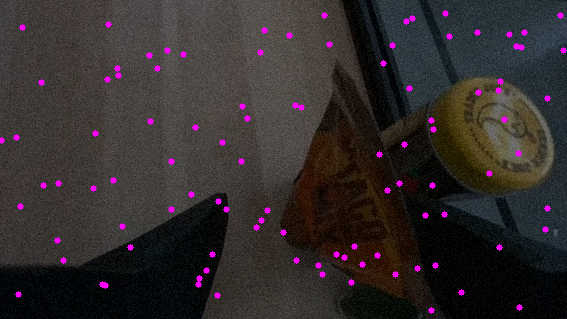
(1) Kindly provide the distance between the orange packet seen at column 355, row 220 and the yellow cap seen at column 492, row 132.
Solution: about 0.06 m
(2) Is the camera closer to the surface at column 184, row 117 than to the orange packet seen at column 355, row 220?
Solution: no
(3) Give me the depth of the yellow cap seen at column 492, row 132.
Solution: about 0.11 m
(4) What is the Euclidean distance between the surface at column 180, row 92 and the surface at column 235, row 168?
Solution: about 0.06 m
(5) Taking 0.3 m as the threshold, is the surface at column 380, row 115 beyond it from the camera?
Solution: no
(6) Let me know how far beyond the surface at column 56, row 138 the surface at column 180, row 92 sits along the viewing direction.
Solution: about 0.03 m
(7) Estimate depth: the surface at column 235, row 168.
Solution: about 0.19 m
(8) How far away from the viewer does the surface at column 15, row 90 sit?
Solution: about 0.17 m
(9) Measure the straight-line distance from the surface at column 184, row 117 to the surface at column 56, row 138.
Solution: about 0.07 m
